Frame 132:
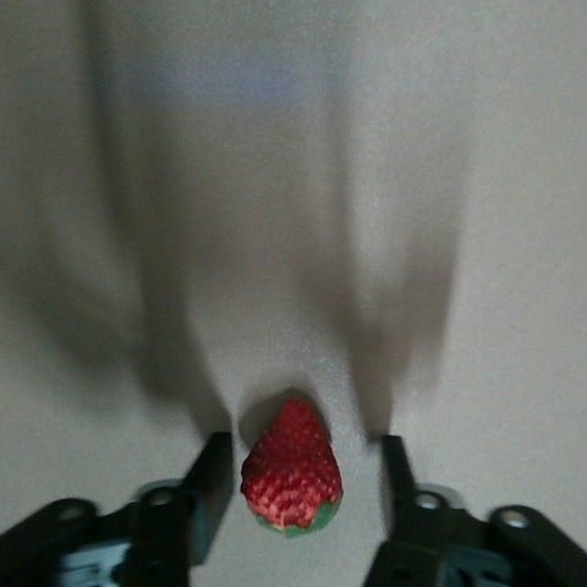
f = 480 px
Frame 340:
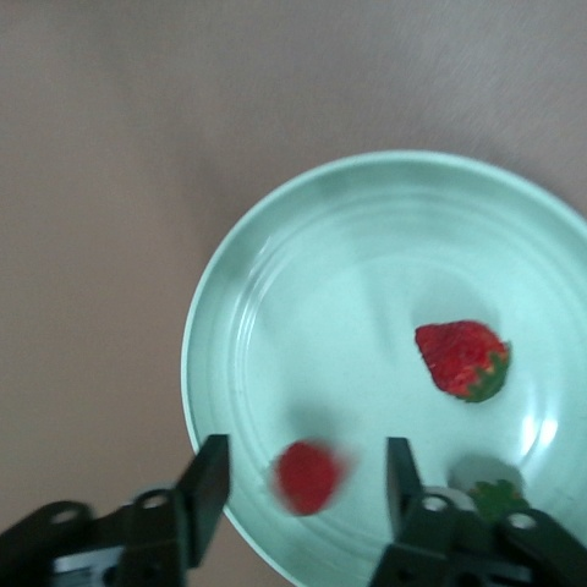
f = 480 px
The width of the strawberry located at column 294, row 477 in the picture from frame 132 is 3.1 cm.
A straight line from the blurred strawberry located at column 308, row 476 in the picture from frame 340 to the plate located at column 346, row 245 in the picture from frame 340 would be 9.8 cm long.
